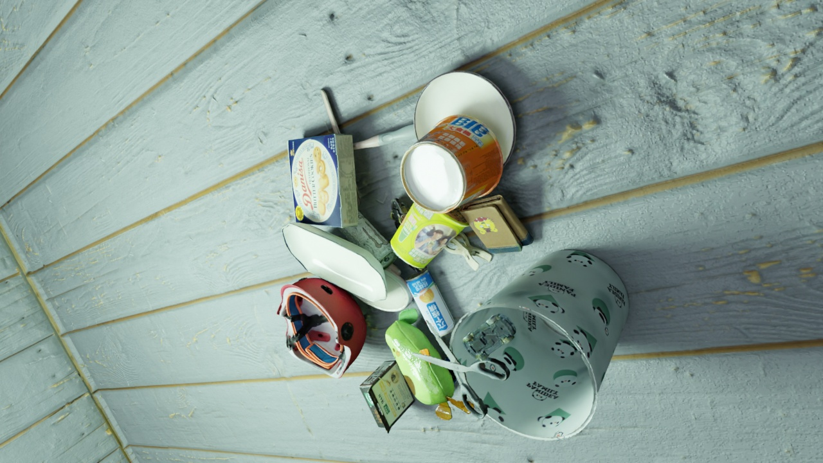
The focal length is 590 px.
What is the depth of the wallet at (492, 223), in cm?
102.9
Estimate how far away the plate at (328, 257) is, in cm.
121.5
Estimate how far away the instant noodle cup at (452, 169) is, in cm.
96.9
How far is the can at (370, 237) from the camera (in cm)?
122.2
